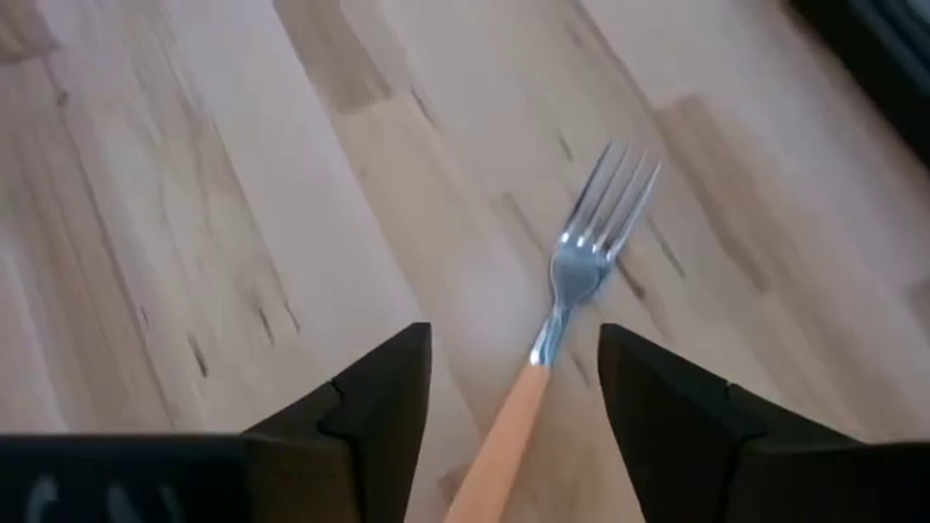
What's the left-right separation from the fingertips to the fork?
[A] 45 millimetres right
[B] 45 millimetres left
A
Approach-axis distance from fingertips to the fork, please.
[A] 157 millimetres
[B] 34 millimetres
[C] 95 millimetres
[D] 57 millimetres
C
